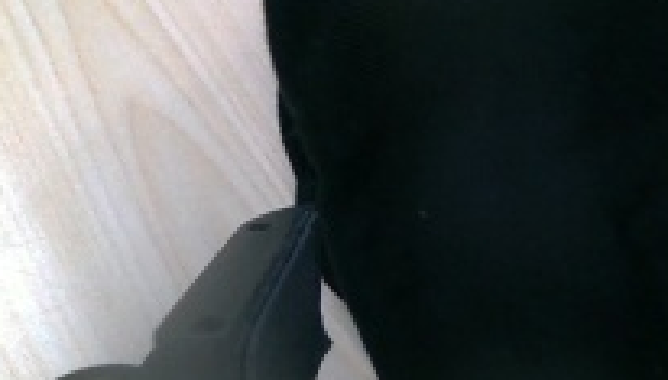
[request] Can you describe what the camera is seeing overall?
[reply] A large, very dark item that looks like fabric fills the right side of the view, over a pale wood-grain surface. A dark grey gripper finger comes in from the bottom and its tip is up against the dark item's left edge. The image is a bit blurry, and little detail shows in the dark area.
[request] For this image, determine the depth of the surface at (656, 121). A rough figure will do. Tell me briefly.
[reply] Depth: 15 cm.
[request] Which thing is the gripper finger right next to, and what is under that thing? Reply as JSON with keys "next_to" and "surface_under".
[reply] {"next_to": "black fabric-like item", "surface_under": "light wood-grain surface"}
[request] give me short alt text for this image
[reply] A dark grey gripper finger at the edge of a black, fabric-like item on a pale wood-grain surface.
